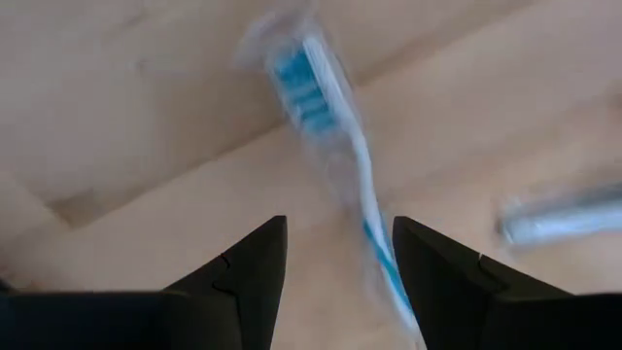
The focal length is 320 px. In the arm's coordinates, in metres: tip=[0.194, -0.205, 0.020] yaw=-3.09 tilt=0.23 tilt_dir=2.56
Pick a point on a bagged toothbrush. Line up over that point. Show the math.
Bagged toothbrush: at (286, 50)
Where the gripper would land: (324, 192)
Gap right in the image ≈ -0.014 m
Gap up in the image ≈ 0.058 m
Image right, in the arm's axes = (cos(yaw), sin(yaw)) = (cos(-3.09), sin(-3.09)) = (-0.999, -0.052)
Image up, in the arm's axes = (-sin(yaw), cos(yaw)) = (0.052, -0.999)
Move = gap right × image right + gap up × image up = -0.014 × (-0.999, -0.052) + 0.058 × (0.052, -0.999) = (0.017, -0.057) m
New position = tip + move = (0.194, -0.205) + (0.017, -0.057) = (0.211, -0.262) m
Distance to move = √(0.017² + (-0.057)²) = 0.059 m
Already lined up (within 0.02 m)? 0.059 ≥ 0.02, so no
